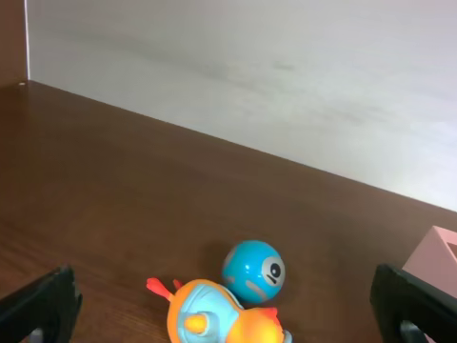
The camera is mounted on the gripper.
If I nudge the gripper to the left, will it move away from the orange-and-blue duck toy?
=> no
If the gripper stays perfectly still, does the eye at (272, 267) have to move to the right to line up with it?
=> no
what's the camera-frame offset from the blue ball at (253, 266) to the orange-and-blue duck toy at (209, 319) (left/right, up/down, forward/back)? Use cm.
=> left: 3.6 cm, down: 2.2 cm, back: 5.4 cm
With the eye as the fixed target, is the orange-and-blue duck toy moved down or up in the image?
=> up
